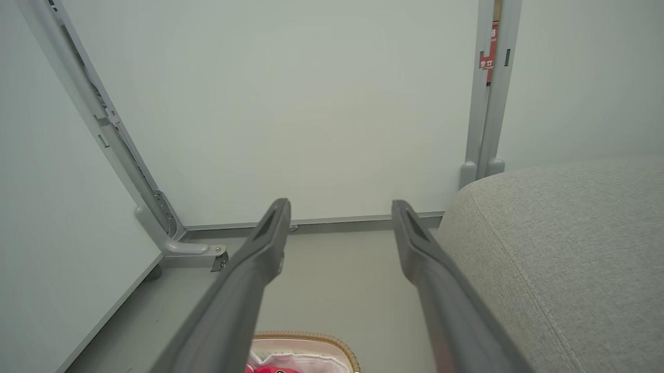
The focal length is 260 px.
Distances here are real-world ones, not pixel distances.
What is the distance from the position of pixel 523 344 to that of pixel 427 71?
21.91 inches

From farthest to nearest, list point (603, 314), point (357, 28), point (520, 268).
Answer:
point (357, 28) → point (520, 268) → point (603, 314)

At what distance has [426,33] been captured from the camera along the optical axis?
53.2 centimetres

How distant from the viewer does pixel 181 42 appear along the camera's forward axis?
59.5 cm

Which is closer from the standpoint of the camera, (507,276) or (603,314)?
(603,314)

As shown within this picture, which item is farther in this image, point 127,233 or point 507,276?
point 127,233

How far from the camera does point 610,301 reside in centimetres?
20.1

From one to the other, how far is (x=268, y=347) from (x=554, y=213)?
49.0 centimetres

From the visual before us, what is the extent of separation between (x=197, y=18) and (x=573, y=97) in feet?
2.879

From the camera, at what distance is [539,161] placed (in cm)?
64.5

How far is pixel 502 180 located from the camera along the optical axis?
0.393 meters

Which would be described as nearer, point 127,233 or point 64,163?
point 64,163

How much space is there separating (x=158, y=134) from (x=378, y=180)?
667mm

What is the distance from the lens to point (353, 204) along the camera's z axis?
0.792 meters

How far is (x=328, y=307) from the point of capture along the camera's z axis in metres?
0.650

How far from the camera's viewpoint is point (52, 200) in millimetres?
533

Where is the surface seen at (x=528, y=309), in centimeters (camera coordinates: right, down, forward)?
(19.0, 10.1, 24.0)

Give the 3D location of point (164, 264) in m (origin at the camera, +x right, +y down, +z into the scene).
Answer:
(-0.590, 0.205, 0.872)

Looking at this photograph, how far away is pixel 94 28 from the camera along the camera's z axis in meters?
0.589

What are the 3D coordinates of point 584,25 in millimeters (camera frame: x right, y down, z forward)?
(512, -369, 479)

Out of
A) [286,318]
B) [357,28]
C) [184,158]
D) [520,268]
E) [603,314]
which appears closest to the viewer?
[603,314]

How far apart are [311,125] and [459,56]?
1.236ft

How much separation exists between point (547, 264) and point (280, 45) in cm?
64.0
